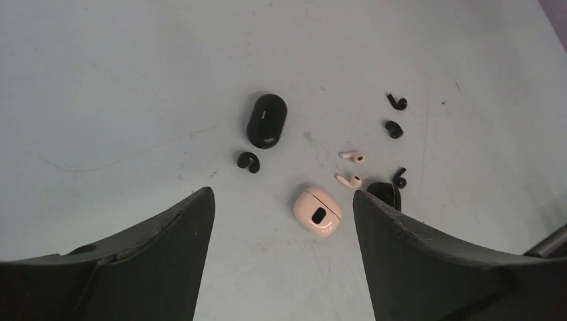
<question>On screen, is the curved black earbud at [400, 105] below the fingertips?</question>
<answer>no</answer>
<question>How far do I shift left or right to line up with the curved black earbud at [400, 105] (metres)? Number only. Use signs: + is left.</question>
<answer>-0.165</answer>
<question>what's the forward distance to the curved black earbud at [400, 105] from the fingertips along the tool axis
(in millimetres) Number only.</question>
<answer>234</answer>
